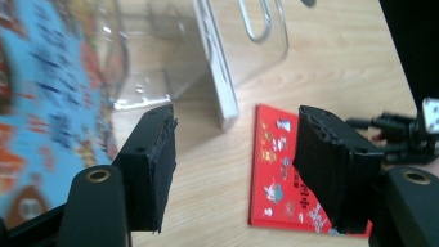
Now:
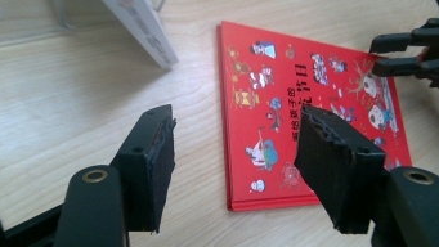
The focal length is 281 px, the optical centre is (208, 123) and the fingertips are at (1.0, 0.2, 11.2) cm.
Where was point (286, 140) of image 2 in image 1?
[289, 186]
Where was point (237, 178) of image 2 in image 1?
[256, 204]
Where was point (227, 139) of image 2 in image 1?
[253, 179]
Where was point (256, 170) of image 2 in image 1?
[268, 202]
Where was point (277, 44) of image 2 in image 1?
[292, 121]
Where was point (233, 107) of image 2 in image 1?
[260, 160]
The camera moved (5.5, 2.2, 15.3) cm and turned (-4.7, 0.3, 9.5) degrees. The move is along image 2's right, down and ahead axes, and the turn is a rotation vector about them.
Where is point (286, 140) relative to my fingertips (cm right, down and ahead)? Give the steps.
In image 1: (289, 186)
Lens distortion: small
Without the rotation = (289, 186) rotated by (4.7, -0.3, -9.5) degrees = (294, 148)
Parallax in x = 294 - 286 = 8 px, too small to triangulate
Depth by eye ≈ 26.4 cm
Right of the camera = (x - centre x) * depth / focal length = (286 - 208) * 26.4 / 281 = 7.3 cm
Down from the camera = (y - centre y) * depth / focal length = (140 - 123) * 26.4 / 281 = 1.6 cm
From the fingertips = (right, down, depth) - fingertips = (7.3, 1.6, 26.4) - (1.0, 0.2, 11.2) = (6.3, 1.4, 15.2) cm
Between the fingers? no
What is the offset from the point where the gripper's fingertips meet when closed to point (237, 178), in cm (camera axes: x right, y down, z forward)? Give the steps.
In image 1: (256, 204)
Lens distortion: small, but there's too little parallax to triangulate reliably
Depth by eye ≈ 23.4 cm
Right of the camera = (x - centre x) * depth / focal length = (237 - 208) * 23.4 / 281 = 2.4 cm
Down from the camera = (y - centre y) * depth / focal length = (178 - 123) * 23.4 / 281 = 4.6 cm
From the fingertips = (right, down, depth) - fingertips = (2.4, 4.6, 23.4) - (1.0, 0.2, 11.2) = (1.4, 4.4, 12.2) cm
Between the fingers? no
